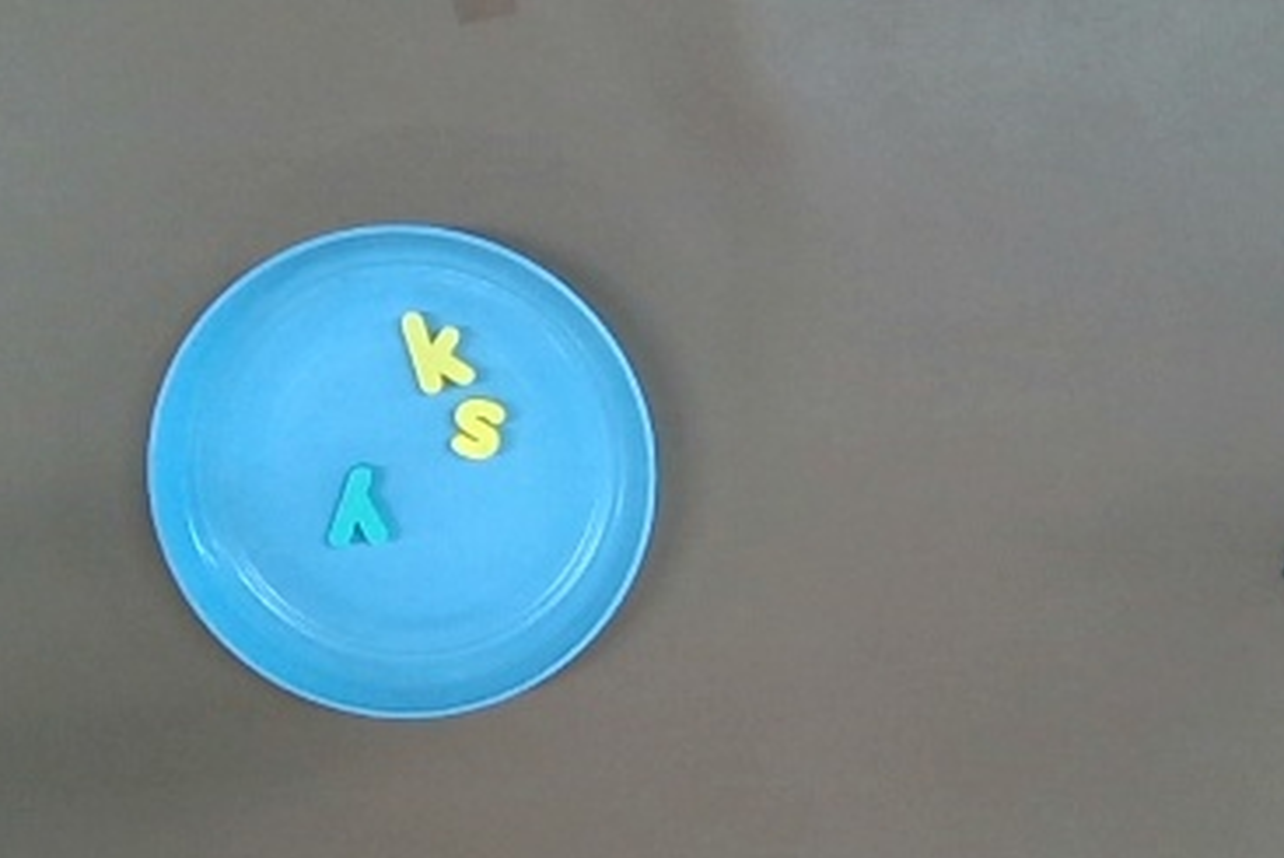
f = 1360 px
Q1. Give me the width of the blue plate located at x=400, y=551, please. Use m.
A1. 0.197

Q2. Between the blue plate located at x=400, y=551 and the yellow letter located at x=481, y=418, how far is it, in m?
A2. 0.065

